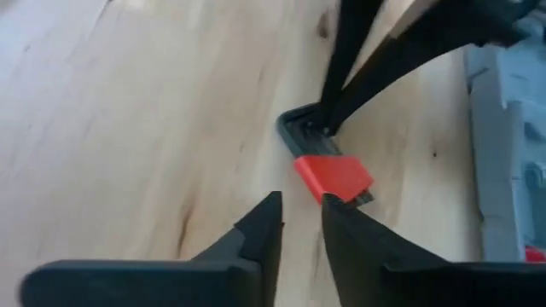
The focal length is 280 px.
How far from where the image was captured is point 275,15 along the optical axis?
0.152 metres

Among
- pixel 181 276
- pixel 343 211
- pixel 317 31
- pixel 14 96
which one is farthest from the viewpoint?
pixel 317 31

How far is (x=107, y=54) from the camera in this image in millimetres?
122

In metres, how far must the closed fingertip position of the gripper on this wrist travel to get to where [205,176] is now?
0.048

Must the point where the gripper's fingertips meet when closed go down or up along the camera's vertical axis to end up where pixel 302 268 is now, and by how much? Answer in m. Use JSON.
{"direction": "down", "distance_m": 0.037}

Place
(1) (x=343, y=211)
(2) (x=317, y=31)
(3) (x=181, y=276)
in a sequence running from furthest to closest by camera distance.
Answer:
(2) (x=317, y=31), (1) (x=343, y=211), (3) (x=181, y=276)

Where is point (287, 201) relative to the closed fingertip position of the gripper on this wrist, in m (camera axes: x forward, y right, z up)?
(0.030, -0.004, -0.004)

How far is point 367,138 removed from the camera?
0.160 meters

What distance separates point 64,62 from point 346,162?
0.432 ft

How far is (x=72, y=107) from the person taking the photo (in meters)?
0.115

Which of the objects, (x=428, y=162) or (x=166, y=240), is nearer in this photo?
(x=166, y=240)

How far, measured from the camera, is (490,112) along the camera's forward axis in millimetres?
175

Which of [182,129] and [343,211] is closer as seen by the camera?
[343,211]

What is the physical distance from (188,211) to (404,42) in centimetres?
11.6

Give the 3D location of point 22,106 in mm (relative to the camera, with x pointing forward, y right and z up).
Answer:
(109, -101, 20)

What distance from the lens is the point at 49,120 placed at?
0.112m

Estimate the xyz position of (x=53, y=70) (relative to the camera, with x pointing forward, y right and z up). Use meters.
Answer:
(0.115, -0.093, 0.036)

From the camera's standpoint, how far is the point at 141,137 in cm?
12.2

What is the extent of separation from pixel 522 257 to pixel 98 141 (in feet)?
0.747

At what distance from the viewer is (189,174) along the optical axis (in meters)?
0.127

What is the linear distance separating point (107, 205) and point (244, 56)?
0.310 feet

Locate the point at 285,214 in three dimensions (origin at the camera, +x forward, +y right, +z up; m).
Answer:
(0.139, 0.005, -0.029)

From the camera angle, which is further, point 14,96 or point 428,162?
point 428,162

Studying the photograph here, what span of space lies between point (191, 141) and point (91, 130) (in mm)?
41

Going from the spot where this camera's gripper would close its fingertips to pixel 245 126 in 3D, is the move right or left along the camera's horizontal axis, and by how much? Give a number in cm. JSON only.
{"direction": "left", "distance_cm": 2.5}

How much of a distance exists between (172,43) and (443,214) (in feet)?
0.601

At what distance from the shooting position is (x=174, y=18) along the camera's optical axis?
0.134 m
